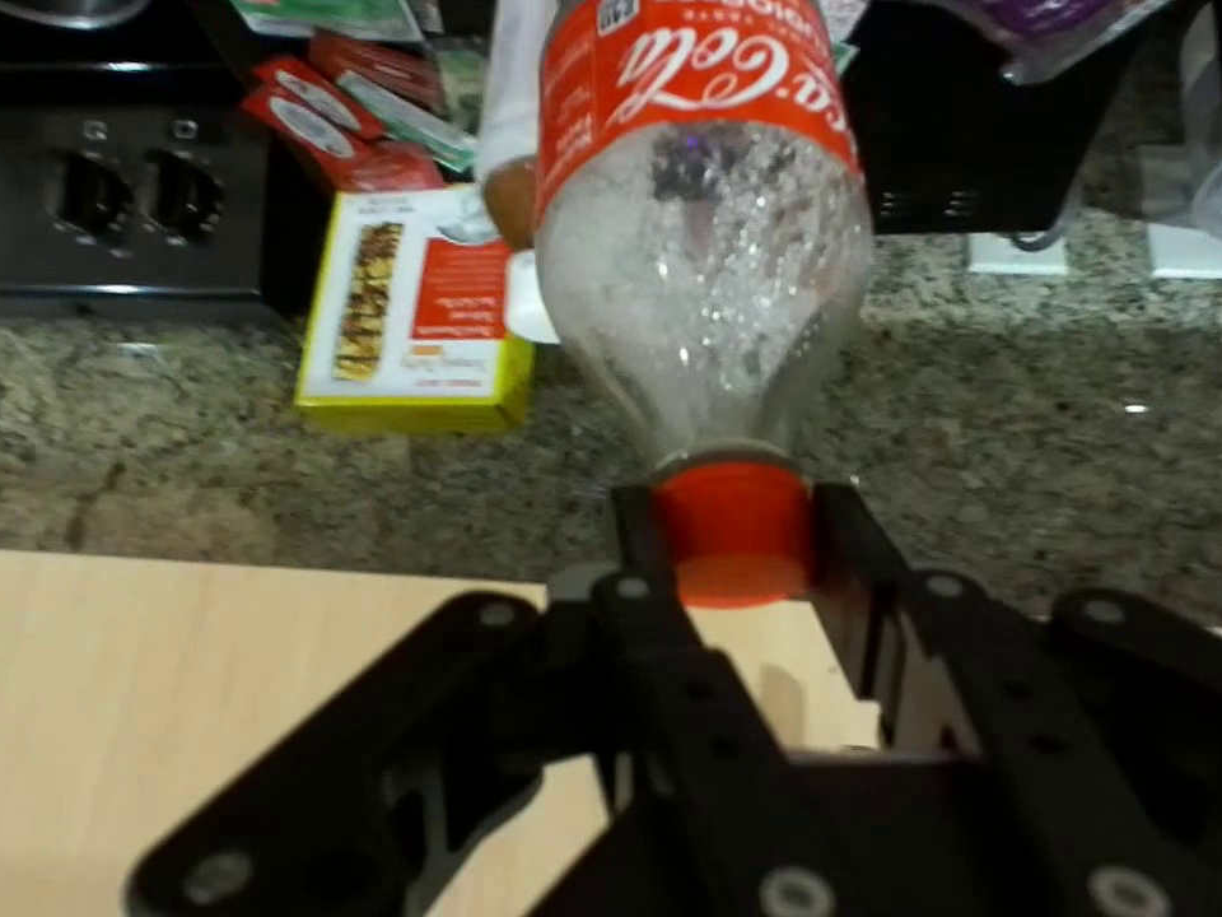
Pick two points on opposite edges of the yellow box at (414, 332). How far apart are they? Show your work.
Physical span: about 16.0 cm
Endpoints: (414, 191), (414, 432)
Span in pixels = 432 - 191 = 241 px
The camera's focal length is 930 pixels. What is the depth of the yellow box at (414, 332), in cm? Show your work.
Distance from the camera = focal length * physical span / span in pixels = 930 * 16.0 / 241 = 61.7 cm
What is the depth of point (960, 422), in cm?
65.6
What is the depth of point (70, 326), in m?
0.771
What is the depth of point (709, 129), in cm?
17.8
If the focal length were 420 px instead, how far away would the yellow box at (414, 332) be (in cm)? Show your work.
Distance from the camera = focal length * physical span / span in pixels = 420 * 16.0 / 241 = 27.9 cm
